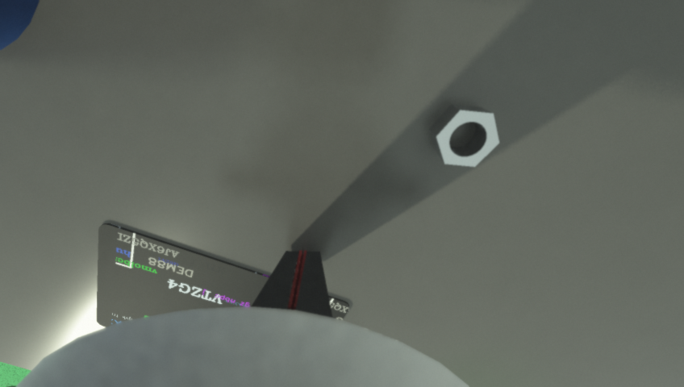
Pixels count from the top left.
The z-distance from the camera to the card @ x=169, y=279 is 9.8cm.
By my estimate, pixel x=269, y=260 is 9.4cm from the camera.
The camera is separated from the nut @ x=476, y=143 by 6.9cm.
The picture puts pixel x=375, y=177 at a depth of 7.8cm.
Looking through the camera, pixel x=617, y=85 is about 6.5cm away.
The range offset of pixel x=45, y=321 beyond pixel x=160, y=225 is 2.4cm.
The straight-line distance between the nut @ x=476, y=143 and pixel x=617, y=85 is 3.4cm.
